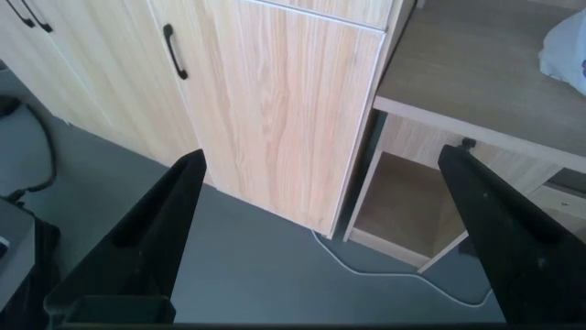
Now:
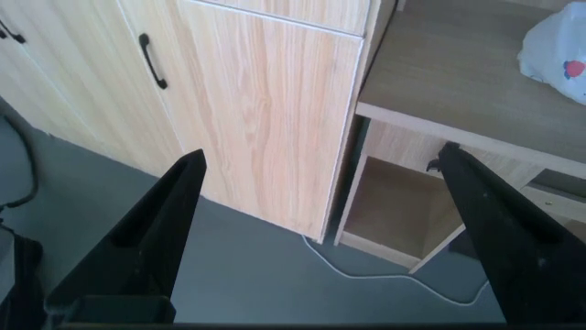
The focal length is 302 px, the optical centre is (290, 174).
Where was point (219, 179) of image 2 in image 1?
[232, 171]
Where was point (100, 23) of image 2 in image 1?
[126, 13]
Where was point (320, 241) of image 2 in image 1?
[329, 237]
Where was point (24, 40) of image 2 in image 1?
[51, 29]
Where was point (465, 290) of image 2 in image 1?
[474, 291]
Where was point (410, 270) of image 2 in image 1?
[419, 269]
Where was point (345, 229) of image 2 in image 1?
[355, 225]
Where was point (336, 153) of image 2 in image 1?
[351, 147]
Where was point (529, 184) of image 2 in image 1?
[546, 184]
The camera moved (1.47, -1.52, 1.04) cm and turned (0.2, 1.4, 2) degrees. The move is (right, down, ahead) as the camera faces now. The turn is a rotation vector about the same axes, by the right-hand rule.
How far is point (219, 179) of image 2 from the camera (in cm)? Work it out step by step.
Same point in image 1: (232, 171)
Lens distortion: small
Corrected for the turn = (232, 171) rotated by (-0.2, -1.4, -2) degrees = (224, 174)
Parallax in x = 224 − 219 = 5 px, too small to triangulate
Estimated depth ≈ 89.7 cm
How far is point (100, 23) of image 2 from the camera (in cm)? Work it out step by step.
Same point in image 1: (126, 13)
Lens distortion: small
Corrected for the turn = (126, 13) rotated by (-0.2, -1.4, -2) degrees = (111, 18)
Parallax in x = 111 − 100 = 11 px
Pixels from centre = 111 − 290 = -179 px
Depth = (focal length × move right − pixels from centre × move ahead) / parallax = (302 × 1.47 − (-179) × 1.04) / 11 = (443.94 − (-186.16)) / 11 = 630.1 / 11 = 57.3 cm
